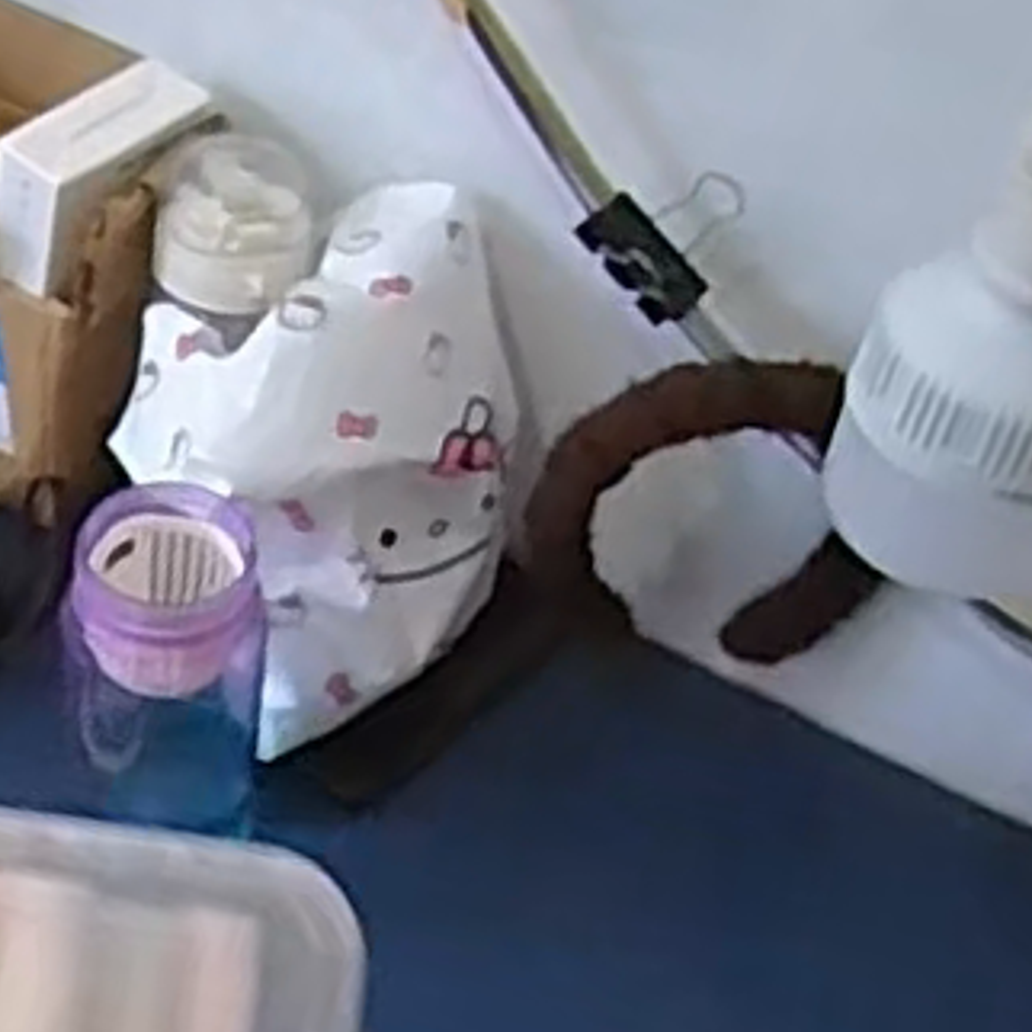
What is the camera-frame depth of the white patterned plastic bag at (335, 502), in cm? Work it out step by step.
Edges: (156, 300), (354, 718)
Real span parallel to the image plane ≈ 18.7 cm
Span in pixels = √((354 - 156)² + (718 - 300)²) = 463 px
Focal length ≈ 1880 px
Depth = focal length · real span / span in pixels = 1880 · 18.7 / 463 = 75.9 cm
